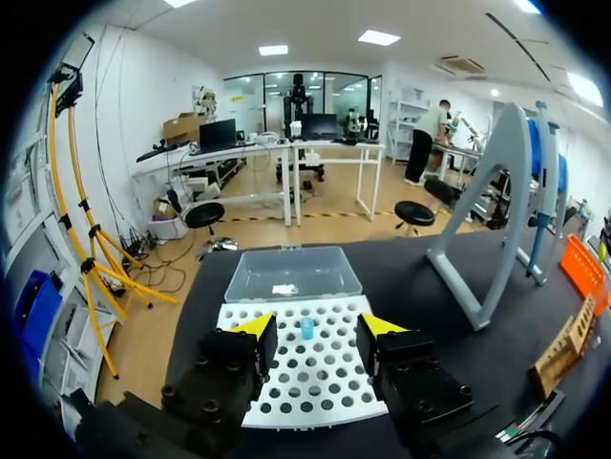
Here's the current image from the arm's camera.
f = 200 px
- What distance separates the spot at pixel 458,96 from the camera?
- 321.7 cm
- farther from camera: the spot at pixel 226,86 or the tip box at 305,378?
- the spot at pixel 226,86
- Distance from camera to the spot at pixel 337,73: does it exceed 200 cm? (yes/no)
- yes
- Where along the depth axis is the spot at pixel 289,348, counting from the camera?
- 13.0 cm
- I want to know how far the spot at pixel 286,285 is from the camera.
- 24.1 cm
